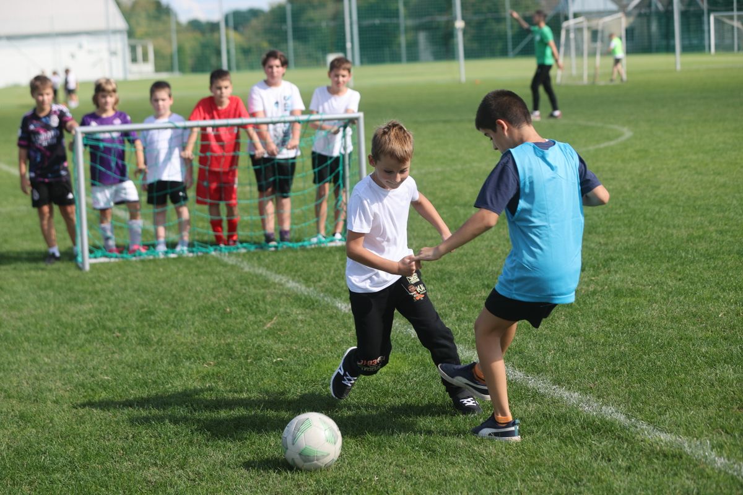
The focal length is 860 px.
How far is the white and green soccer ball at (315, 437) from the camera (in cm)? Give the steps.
Edges: (281, 441), (342, 441)
Real size ≈ 27.3 cm
Apparent size = 342 - 281 = 61 px
Depth = focal length * real size / apparent size = 860 * 27.3 / 61 = 384.9 cm
